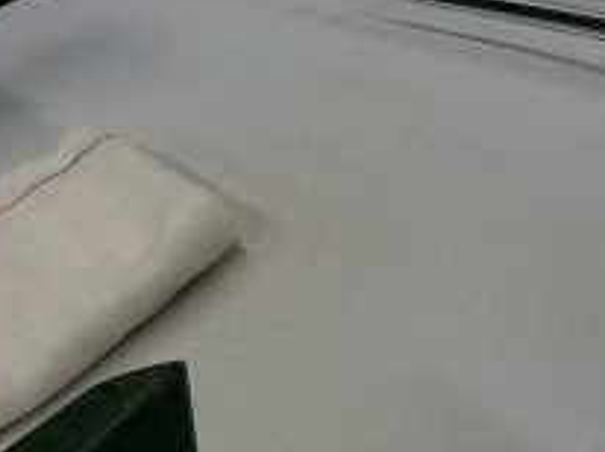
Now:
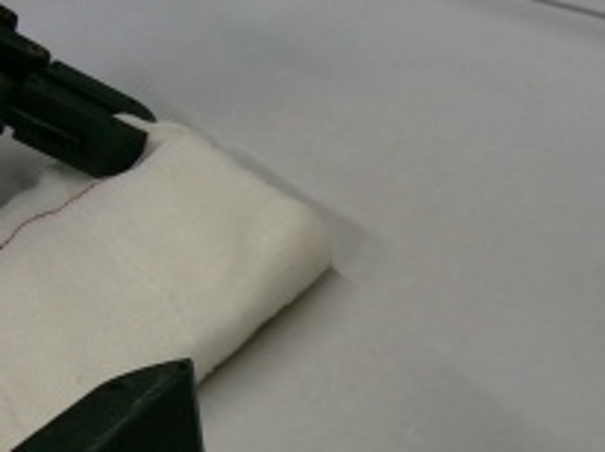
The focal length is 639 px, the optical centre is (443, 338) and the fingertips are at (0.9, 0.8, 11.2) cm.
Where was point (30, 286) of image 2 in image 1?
out of view
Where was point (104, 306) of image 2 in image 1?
[40, 280]
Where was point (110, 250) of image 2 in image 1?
[48, 238]
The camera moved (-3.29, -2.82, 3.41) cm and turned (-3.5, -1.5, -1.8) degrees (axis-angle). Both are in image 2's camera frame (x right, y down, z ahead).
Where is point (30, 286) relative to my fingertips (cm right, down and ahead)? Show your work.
In image 1: out of view, so can't triangulate
Depth ≈ 19.9 cm
Right of the camera ≈ -13.0 cm
Down from the camera ≈ -1.7 cm
Offset = (right, down, depth) - fingertips = (-13.0, -1.7, 19.9) - (0.9, 0.8, 11.2) = (-13.9, -2.5, 8.7) cm
Between the fingers? no
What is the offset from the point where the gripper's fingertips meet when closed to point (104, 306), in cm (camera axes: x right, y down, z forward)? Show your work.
In image 1: (40, 280)
Lens distortion: small
Corrected for the turn = (40, 280) rotated by (3.5, 1.5, 1.8) degrees = (63, 229)
Parallax in y = 229 - 306 = -77 px
Pixels from centre = 229 - 338 = -109 px
Depth = (focal length * move down - pixels from centre * move ahead) / parallax = (639 * (-2.82) - (-109) * 3.41) / (-77) = (-1801.98 - (-371.69)) / (-77) = -1430.29 / (-77) = 18.6 cm
Right of the camera = (x - centre x) * depth / focal length = (104 - 443) * 18.6 / 639 = -9.9 cm
Down from the camera = (y - centre y) * depth / focal length = (306 - 338) * 18.6 / 639 = -0.9 cm
Offset = (right, down, depth) - fingertips = (-9.9, -0.9, 18.6) - (0.9, 0.8, 11.2) = (-10.8, -1.7, 7.4) cm
Between the fingers? no
